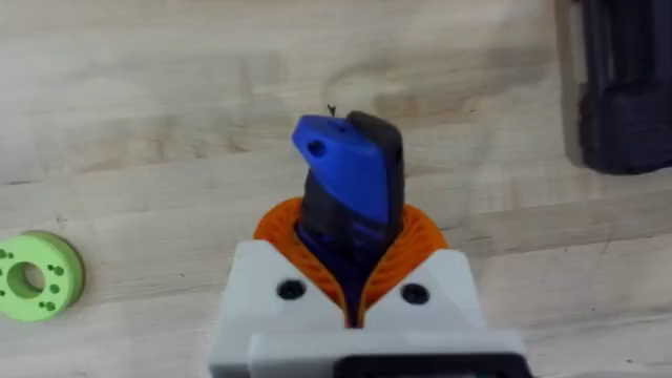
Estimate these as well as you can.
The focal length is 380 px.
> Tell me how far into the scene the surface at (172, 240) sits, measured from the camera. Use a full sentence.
The surface at (172, 240) sits 0.392m from the camera.
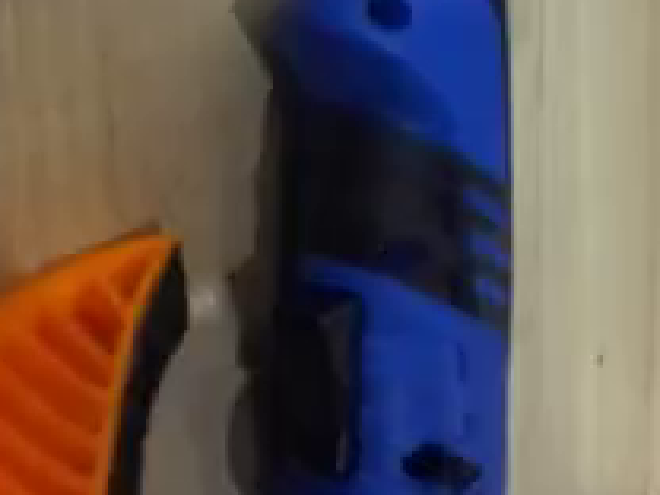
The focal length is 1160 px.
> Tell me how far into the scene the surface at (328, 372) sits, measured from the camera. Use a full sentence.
The surface at (328, 372) sits 0.213m from the camera.
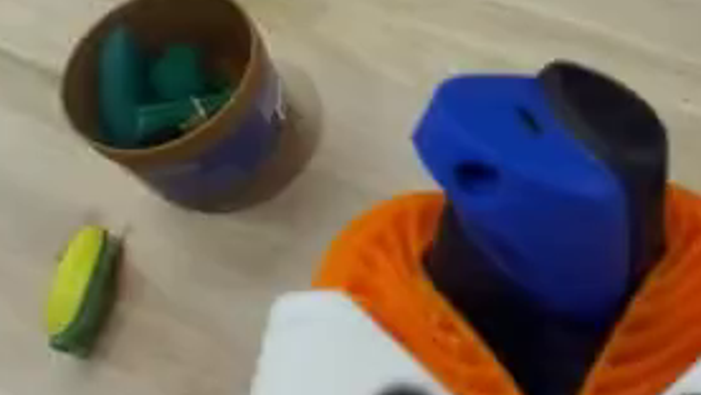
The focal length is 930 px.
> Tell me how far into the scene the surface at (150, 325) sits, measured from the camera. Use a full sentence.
The surface at (150, 325) sits 0.683m from the camera.
